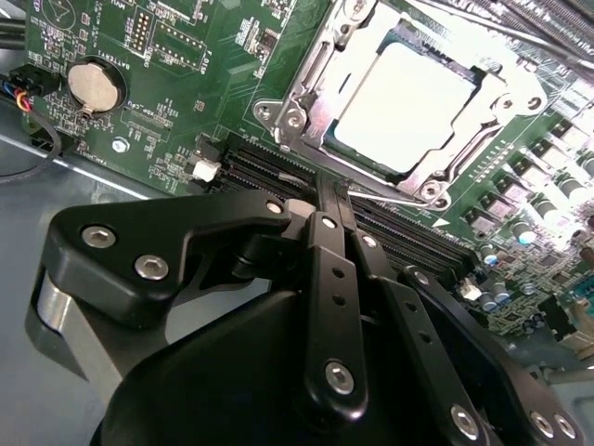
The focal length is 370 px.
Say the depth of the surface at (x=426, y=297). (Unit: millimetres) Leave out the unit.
108
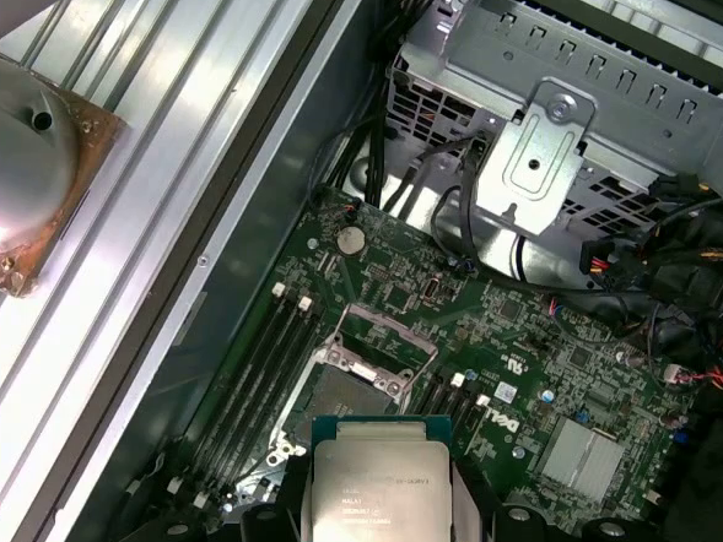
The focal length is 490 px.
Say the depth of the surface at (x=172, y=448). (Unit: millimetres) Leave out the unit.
333
